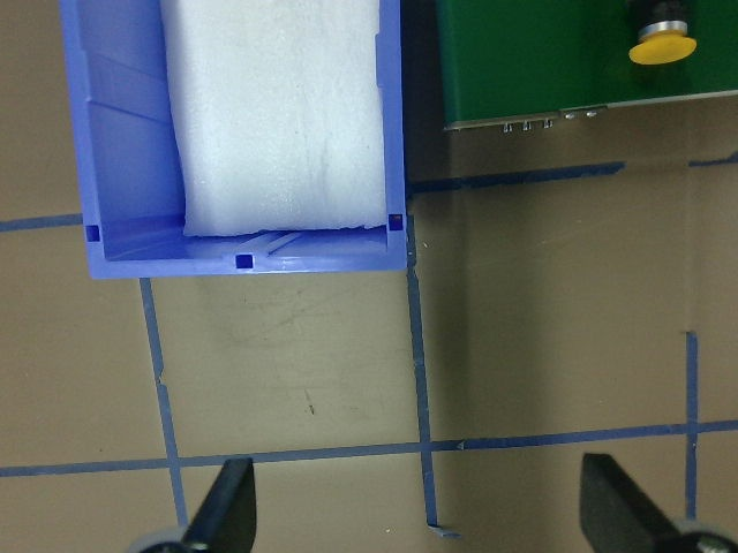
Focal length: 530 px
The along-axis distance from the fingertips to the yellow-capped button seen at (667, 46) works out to 210mm.
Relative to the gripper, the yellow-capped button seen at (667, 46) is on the right.
